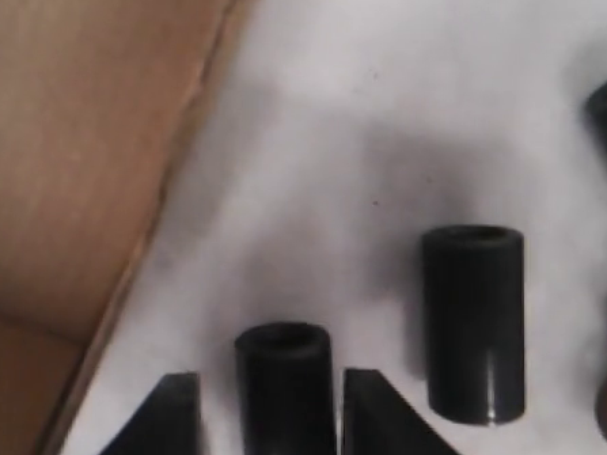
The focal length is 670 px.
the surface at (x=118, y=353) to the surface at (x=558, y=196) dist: 10.0 cm
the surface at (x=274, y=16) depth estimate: 13.1 cm
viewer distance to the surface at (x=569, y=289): 15.5 cm
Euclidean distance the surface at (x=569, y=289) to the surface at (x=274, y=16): 8.8 cm
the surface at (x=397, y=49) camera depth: 13.6 cm
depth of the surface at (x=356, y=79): 13.6 cm
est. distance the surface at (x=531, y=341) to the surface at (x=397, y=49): 7.2 cm
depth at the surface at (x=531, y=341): 15.6 cm
